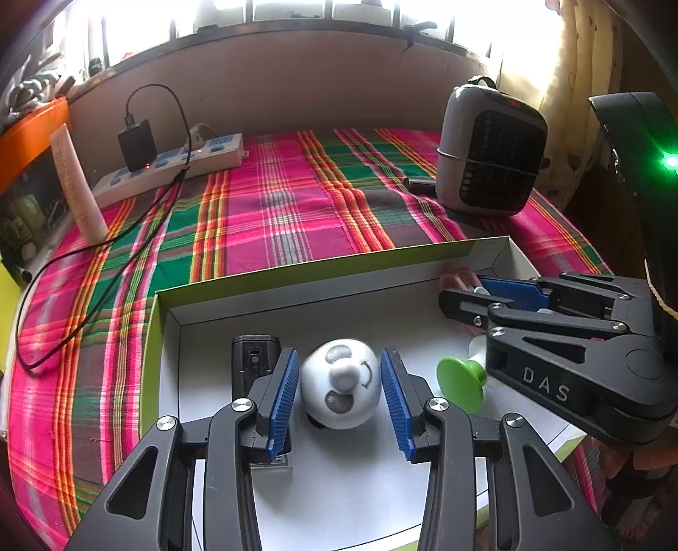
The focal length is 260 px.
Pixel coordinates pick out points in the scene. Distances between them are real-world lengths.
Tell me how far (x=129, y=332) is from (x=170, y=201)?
169mm

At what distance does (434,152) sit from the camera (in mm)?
356

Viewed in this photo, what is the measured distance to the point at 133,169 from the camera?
0.252 m

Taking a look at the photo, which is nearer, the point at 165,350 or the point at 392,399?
the point at 392,399

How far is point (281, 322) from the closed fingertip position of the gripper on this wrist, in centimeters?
4.2

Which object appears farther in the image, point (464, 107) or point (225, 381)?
point (464, 107)

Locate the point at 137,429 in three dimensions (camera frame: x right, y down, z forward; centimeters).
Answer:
(-11.7, 8.2, 10.1)

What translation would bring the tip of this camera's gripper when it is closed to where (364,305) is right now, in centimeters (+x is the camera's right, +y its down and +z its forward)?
(1.6, -2.4, 3.1)

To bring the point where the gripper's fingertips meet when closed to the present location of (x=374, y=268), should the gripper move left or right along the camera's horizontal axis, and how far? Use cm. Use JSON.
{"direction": "right", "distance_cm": 2.1}

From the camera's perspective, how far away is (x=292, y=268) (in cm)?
13.6

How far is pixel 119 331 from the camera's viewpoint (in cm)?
13.9

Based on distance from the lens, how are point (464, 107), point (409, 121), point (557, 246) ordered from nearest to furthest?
point (464, 107) < point (557, 246) < point (409, 121)

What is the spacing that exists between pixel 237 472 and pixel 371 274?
12.7 centimetres

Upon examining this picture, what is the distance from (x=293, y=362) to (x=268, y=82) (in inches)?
18.04

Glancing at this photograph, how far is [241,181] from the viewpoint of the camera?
26.1 centimetres

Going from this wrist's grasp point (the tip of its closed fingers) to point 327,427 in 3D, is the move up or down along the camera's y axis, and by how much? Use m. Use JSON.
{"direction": "down", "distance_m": 0.028}

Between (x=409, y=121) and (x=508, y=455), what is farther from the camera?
(x=409, y=121)

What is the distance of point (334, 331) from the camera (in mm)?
150

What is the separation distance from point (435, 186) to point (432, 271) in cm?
11.3

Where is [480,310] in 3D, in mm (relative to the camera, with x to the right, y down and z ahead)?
(73, 12, 121)

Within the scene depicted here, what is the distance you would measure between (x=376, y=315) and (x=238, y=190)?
0.644 ft

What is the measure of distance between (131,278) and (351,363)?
197mm

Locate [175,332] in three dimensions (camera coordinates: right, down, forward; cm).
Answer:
(-9.9, 2.7, 13.4)

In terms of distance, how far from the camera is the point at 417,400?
79mm

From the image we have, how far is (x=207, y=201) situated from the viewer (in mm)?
235

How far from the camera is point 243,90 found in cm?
33.1

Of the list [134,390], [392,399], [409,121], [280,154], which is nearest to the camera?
[392,399]
